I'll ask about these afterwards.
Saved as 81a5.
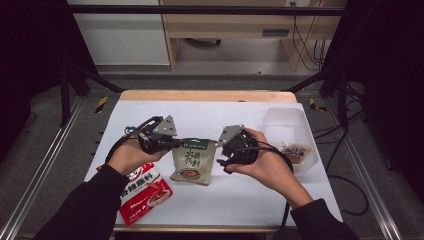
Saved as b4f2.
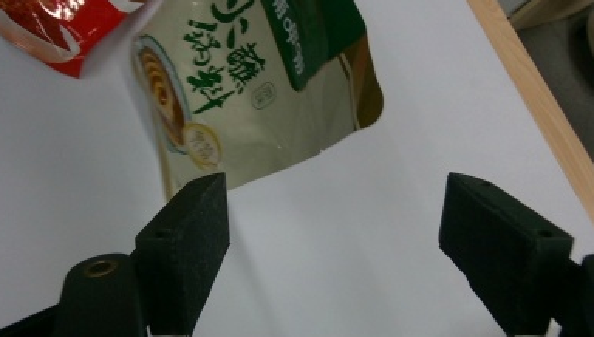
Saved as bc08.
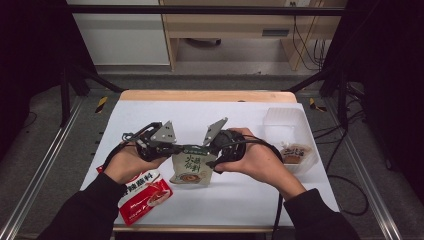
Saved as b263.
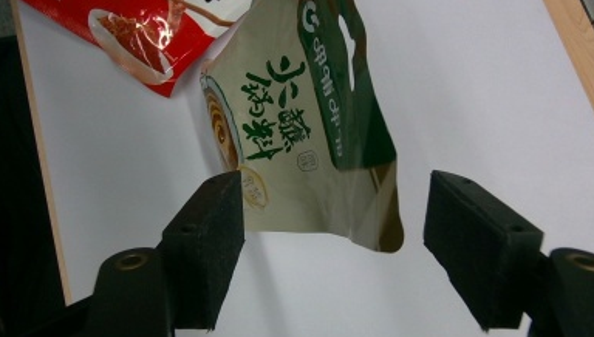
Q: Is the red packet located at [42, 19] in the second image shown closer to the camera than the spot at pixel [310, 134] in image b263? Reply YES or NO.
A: NO
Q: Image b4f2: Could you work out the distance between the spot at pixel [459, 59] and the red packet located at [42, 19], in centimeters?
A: About 37.0cm
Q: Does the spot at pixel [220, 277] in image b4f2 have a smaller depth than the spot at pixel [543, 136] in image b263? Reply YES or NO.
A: YES
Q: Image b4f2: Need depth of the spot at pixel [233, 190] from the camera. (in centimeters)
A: About 24.6cm
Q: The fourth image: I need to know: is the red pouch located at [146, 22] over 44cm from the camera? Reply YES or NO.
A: NO
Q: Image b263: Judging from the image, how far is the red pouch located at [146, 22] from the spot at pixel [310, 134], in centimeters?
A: About 18.8cm
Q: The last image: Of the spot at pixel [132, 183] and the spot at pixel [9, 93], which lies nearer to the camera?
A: The spot at pixel [132, 183]
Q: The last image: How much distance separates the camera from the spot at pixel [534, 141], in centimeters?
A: About 32.0cm
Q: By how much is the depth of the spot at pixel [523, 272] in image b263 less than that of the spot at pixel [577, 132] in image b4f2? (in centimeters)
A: 127.0cm
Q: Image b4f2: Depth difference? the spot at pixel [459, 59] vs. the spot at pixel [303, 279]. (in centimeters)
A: About 11.7cm
